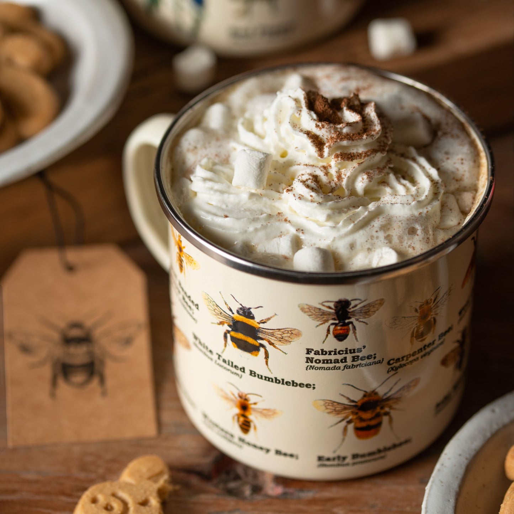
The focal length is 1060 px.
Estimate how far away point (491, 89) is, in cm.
38.7
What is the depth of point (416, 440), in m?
0.29
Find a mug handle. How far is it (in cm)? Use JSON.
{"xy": [146, 186], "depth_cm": 32.7}
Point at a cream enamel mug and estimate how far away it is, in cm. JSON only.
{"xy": [309, 332], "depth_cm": 25.2}
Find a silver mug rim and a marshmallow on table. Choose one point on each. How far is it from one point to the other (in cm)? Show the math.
Silver mug rim: pixel (341, 275), depth: about 23.9 cm
Marshmallow on table: pixel (194, 68), depth: about 36.5 cm
Difference in the image plane: about 8.0 cm
Depth difference = 36.5 - 23.9 = 12.6 cm
Straight-line distance = sqrt(difference in the image plane^2 + depth difference^2) = sqrt(8.0^2 + 12.6^2) = 14.9 cm
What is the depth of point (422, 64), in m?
0.37
